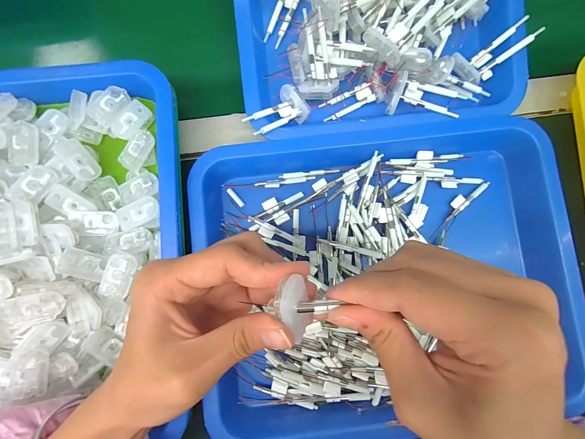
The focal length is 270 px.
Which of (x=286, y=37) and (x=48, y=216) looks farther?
(x=286, y=37)

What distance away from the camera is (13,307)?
197 millimetres

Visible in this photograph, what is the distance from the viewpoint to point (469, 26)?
0.909 feet

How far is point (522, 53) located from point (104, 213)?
0.402 m

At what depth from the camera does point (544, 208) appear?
0.247 m

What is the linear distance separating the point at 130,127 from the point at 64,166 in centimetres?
6.4

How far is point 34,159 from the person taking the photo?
0.781ft

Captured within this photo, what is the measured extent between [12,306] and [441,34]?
40.9 centimetres

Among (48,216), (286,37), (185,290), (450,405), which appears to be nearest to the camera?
(450,405)

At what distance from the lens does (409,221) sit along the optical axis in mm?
258

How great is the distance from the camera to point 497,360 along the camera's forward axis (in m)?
0.087

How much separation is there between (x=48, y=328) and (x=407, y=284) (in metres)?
0.265

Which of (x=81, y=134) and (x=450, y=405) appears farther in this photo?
(x=81, y=134)

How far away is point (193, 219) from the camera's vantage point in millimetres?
243

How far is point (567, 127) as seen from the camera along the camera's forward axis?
28.1 cm

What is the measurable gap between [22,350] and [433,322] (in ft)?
0.920

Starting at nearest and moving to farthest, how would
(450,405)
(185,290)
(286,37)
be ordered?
(450,405) < (185,290) < (286,37)

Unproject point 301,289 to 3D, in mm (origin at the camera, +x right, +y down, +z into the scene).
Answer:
(4, 34, 130)

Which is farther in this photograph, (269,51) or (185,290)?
(269,51)

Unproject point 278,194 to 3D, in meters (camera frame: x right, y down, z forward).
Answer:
(-0.014, -0.025, 0.269)

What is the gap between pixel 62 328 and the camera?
219 millimetres

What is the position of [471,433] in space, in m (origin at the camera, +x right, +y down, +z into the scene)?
(0.062, 0.075, 0.095)
